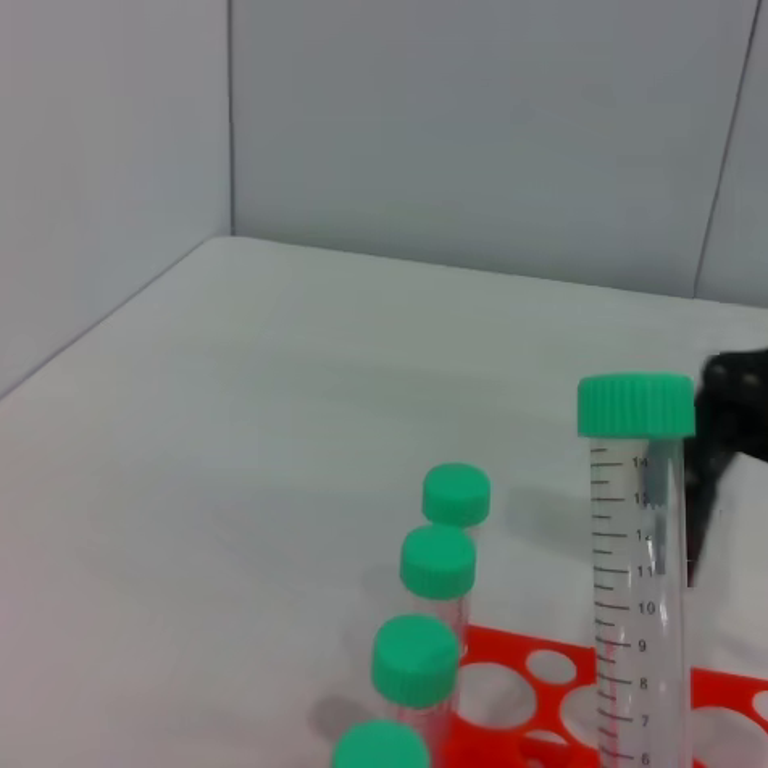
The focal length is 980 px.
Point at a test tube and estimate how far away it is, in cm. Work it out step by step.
Pixel: (415, 662)
Edge pixels: (374, 682), (452, 692)
Span in pixels = √((452 - 374)² + (692 - 682)²) = 79 px
Actual span ≈ 1.9 cm
Distance from the camera = focal length · actual span / span in pixels = 980 · 1.9 / 79 = 23.6 cm
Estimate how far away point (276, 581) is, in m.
0.433
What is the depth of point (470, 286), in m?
0.758
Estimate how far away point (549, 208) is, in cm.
77.4
